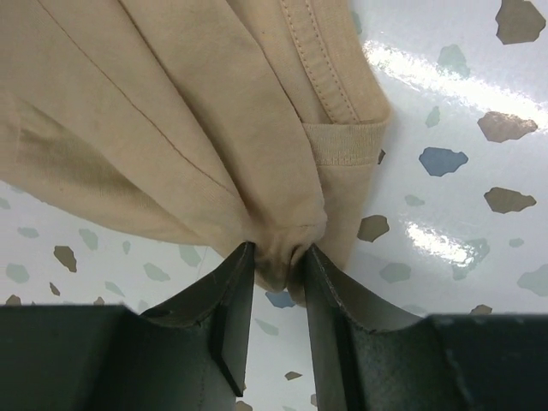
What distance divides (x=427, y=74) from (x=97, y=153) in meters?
0.16

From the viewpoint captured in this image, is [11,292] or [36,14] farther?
[11,292]

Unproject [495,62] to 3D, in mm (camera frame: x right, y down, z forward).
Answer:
(83, -57, 129)

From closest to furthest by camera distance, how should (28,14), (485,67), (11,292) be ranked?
(485,67), (28,14), (11,292)

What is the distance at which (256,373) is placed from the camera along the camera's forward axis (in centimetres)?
19.7

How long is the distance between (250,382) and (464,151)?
0.17 metres

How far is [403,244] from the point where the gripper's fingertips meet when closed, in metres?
0.06

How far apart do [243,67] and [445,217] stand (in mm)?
108

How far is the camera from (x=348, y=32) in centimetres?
13.2

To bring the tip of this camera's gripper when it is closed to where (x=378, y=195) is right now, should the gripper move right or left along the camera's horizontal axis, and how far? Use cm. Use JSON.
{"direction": "right", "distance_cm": 4.6}

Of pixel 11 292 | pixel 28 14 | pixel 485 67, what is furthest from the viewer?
pixel 11 292

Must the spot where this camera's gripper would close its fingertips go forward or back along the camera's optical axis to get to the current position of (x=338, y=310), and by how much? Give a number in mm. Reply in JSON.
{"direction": "back", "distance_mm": 73}

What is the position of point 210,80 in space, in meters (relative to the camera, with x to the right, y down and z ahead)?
(-0.029, -0.054, 0.139)

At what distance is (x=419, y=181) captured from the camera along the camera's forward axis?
147mm

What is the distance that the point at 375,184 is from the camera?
152 millimetres

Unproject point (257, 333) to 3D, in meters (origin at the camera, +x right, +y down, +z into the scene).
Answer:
(-0.013, 0.069, 0.190)

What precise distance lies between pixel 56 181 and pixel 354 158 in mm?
146

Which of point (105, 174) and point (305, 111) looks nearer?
point (305, 111)

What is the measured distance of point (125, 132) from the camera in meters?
0.15

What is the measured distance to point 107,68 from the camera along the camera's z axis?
0.473ft

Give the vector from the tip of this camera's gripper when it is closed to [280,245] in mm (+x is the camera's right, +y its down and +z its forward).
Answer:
(1, -3, -6)

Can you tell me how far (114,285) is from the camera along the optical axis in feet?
0.68

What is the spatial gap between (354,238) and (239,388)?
0.09 metres

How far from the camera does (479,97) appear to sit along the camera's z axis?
0.13 metres

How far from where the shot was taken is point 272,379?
0.642 feet

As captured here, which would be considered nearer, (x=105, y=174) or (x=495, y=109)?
(x=495, y=109)
